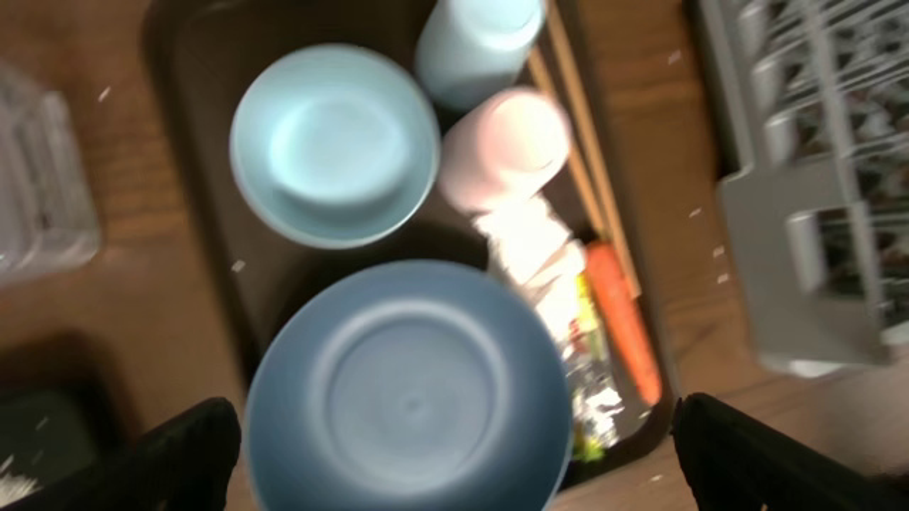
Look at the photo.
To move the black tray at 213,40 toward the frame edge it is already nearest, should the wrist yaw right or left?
Right.
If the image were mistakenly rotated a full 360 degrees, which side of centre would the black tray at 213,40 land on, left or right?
Left.
